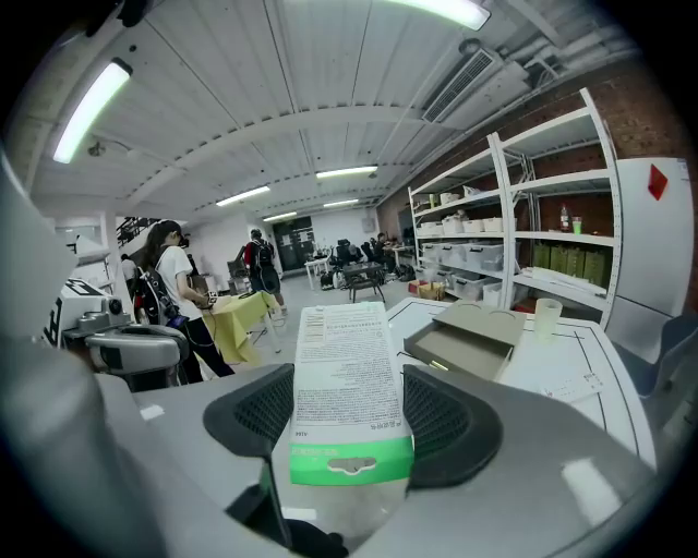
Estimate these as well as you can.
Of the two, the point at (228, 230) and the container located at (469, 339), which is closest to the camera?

container located at (469, 339)

